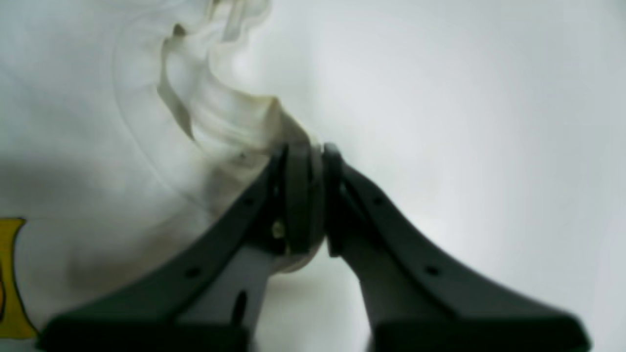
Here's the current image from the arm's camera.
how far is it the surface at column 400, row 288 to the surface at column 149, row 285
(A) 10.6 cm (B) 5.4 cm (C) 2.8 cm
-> (B) 5.4 cm
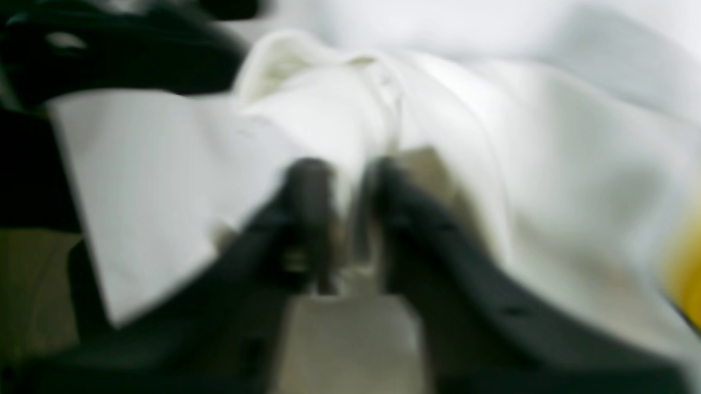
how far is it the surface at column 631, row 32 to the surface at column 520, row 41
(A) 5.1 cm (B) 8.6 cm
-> (A) 5.1 cm
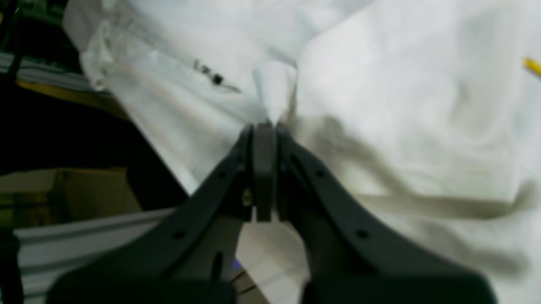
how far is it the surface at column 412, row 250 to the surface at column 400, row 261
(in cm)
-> 0.5 cm
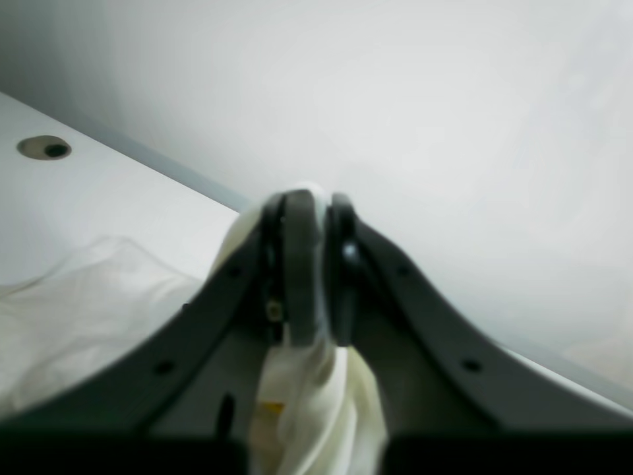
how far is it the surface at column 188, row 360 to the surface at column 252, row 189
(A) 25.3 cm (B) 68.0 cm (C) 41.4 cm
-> (B) 68.0 cm
